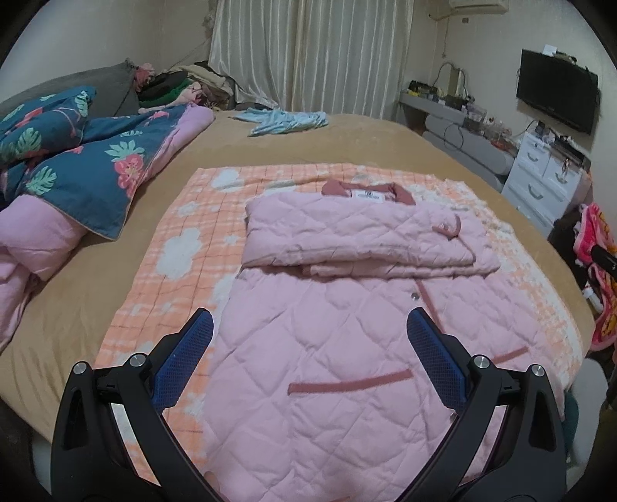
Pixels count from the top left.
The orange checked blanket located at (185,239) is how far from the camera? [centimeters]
45

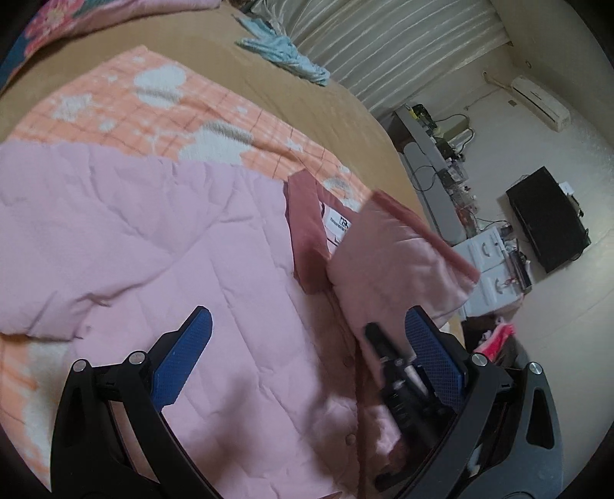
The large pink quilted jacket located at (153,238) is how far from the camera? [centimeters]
16

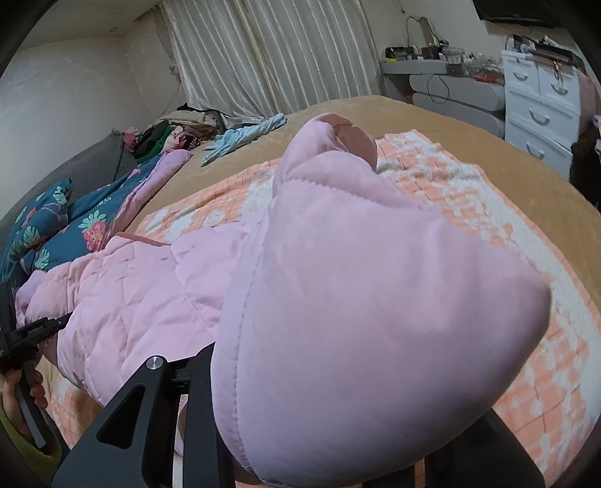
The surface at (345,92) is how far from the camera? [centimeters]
220

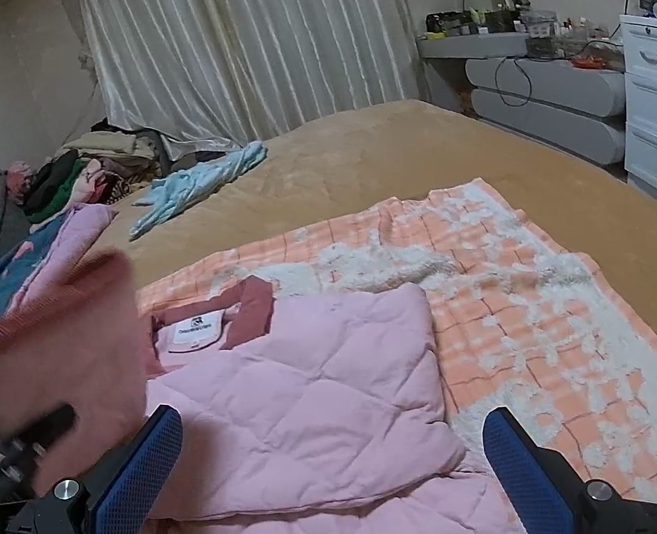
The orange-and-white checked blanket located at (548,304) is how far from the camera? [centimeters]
34

